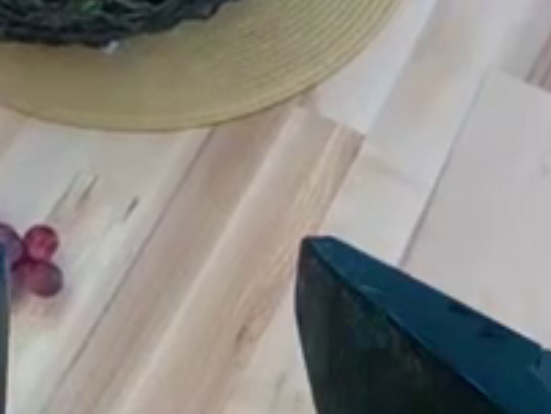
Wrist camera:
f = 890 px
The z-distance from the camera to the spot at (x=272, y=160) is 51.4 centimetres.
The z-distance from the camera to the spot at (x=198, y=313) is 46.9 centimetres.
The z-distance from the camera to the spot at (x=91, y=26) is 47.3 centimetres.
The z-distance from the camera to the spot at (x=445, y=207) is 51.6 centimetres.
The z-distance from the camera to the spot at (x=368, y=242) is 50.0 centimetres.
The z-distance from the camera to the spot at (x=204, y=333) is 46.5 centimetres.
